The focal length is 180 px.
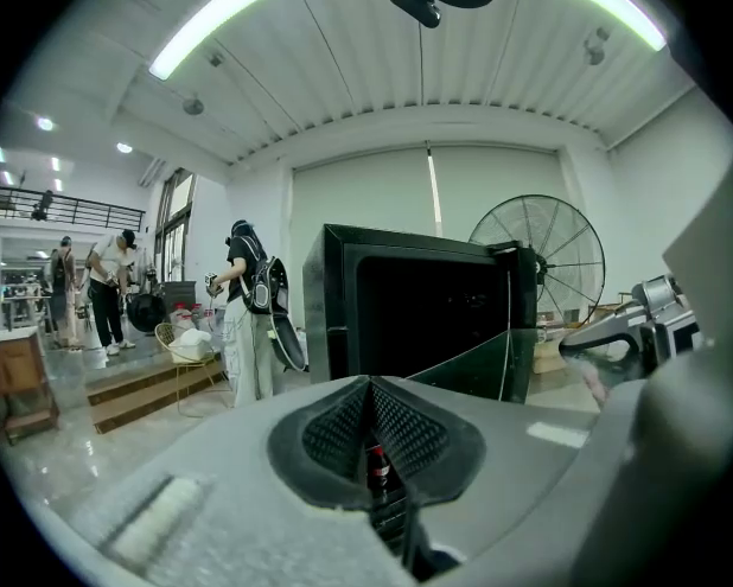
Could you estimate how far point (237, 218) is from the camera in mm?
2089

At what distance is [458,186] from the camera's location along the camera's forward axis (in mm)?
1624

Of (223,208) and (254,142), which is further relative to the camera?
(223,208)

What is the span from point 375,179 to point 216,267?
8.532 feet

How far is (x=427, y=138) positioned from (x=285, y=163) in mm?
1778

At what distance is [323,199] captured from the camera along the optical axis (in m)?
1.976

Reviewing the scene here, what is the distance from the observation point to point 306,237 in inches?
80.93

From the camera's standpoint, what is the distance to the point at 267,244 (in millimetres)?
1991

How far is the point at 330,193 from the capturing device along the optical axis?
1.951m

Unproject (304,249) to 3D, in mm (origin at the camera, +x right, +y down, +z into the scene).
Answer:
(-757, -534, 2073)

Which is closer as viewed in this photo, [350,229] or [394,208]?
[350,229]

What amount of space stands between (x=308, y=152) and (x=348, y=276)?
2.425m

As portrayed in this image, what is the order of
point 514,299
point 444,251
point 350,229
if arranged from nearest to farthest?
1. point 350,229
2. point 444,251
3. point 514,299

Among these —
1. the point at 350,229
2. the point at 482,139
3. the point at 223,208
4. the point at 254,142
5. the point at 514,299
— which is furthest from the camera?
the point at 223,208

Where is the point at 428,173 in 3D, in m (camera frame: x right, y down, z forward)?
(0.684, -1.312, 1.681)

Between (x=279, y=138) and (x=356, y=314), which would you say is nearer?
(x=356, y=314)

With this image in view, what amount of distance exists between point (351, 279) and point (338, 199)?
2.075 metres

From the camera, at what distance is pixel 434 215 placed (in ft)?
5.654

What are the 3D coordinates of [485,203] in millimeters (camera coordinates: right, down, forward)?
(1272, -956, 1577)

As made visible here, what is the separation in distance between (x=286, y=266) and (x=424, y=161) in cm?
201.5

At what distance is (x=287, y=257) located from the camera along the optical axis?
2.059 metres

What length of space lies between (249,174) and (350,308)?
9.795 ft

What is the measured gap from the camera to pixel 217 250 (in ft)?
7.300
